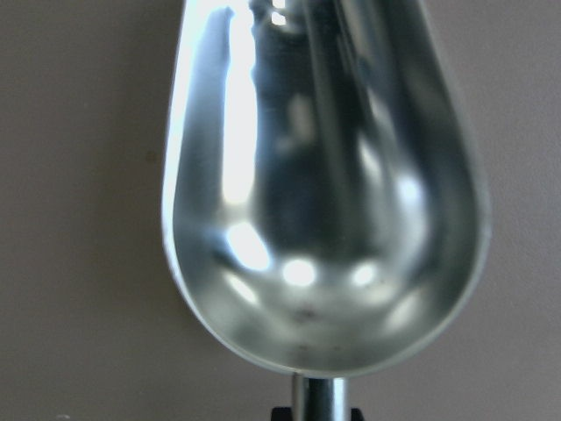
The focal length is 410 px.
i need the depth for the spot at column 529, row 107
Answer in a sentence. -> The photo places the spot at column 529, row 107 at a depth of 5.9 in.
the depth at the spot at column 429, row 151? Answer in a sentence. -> The spot at column 429, row 151 has a depth from the camera of 5.8 in.
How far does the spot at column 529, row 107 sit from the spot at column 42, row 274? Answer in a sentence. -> The segment joining the spot at column 42, row 274 and the spot at column 529, row 107 has a length of 8.2 in.
